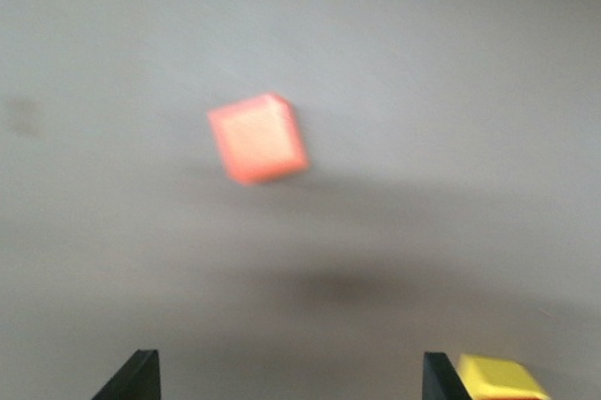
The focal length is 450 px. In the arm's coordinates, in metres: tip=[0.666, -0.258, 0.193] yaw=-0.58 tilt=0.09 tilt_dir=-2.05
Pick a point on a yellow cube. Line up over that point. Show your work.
Yellow cube: pixel (490, 378)
Spot straight below the gripper: (306, 225)
Error right in the image ≈ 0.144 m
Error up in the image ≈ -0.117 m
Image right, in the arm's axes = (cos(yaw), sin(yaw)) = (cos(-0.58), sin(-0.58)) = (0.836, -0.548)
Image up, in the arm's axes = (-sin(yaw), cos(yaw)) = (0.548, 0.836)
Move = error right × image right + error up × image up = 0.144 × (0.836, -0.548) + (-0.117) × (0.548, 0.836) = (0.056, -0.177) m
Target = tip + move = (0.666, -0.258) + (0.056, -0.177) = (0.722, -0.435) m
Length of the move = √(0.056² + (-0.177)²) = 0.186 m
Lined up before moving (within 0.02 m)? 0.186 ≥ 0.02, so no
